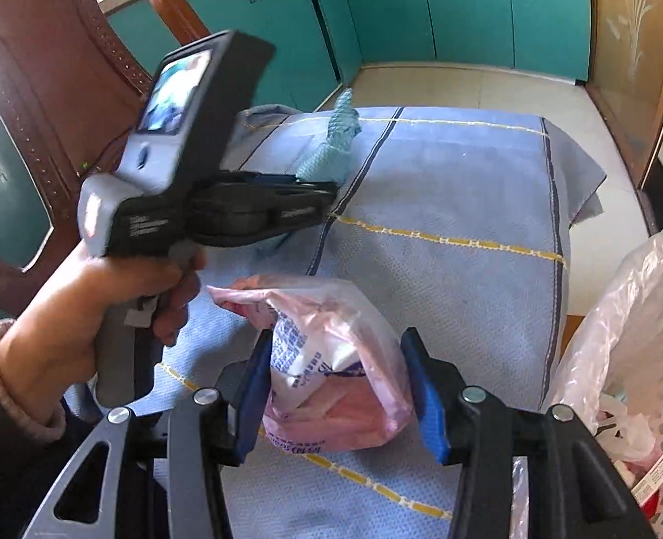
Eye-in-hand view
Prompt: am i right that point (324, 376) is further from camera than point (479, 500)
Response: Yes.

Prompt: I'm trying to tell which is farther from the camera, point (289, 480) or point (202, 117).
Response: Point (289, 480).

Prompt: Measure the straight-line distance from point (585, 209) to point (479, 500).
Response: 36.1 cm.

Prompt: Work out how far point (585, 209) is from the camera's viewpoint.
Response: 26.3 cm.

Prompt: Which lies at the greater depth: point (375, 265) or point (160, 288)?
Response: Point (375, 265).

